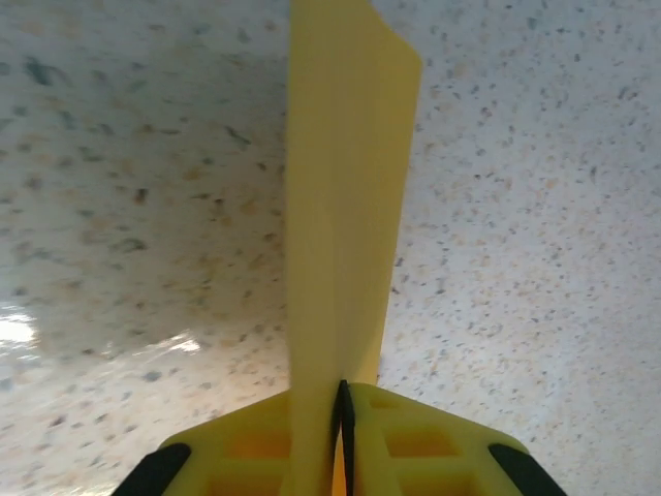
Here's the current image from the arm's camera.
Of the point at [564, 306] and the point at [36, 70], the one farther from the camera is the point at [564, 306].
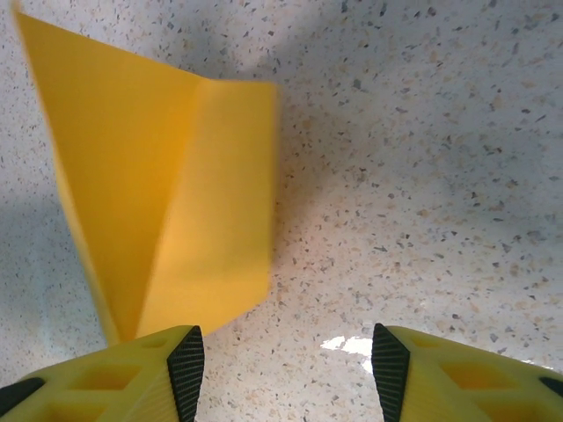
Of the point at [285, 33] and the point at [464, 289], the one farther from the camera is the point at [285, 33].
